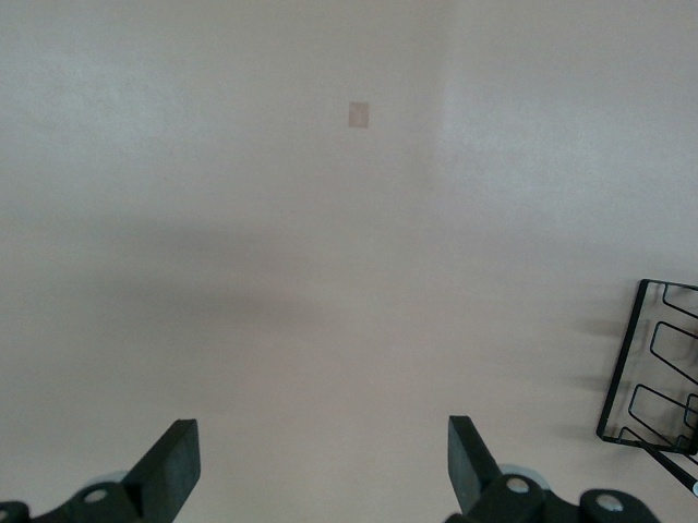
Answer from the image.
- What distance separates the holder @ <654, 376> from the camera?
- About 56.0 cm.
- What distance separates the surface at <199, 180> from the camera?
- About 52.5 cm.
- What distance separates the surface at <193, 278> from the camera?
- About 54.9 cm.
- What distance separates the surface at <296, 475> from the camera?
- About 60.1 cm.
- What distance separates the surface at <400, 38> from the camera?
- About 48.9 cm.
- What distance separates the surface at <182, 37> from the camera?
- About 49.4 cm.
